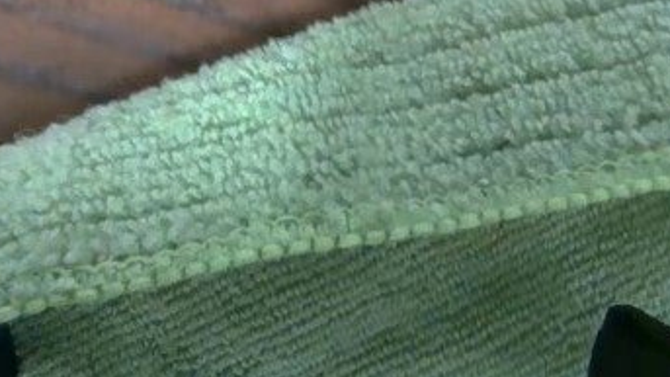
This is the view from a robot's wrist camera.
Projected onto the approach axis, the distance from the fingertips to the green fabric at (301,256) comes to 7 millimetres.
